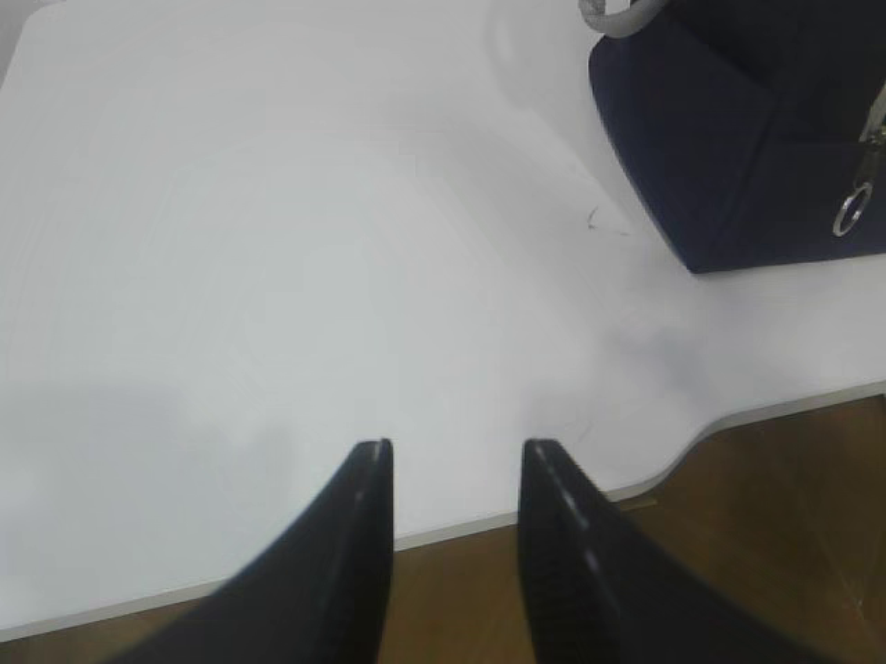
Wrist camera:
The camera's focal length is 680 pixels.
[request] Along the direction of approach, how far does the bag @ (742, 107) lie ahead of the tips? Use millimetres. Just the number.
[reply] 241
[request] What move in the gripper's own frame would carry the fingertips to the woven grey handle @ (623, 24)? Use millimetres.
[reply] right 95 / up 85 / forward 309
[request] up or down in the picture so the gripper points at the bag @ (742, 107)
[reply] up
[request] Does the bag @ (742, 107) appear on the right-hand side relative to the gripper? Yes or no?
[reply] yes
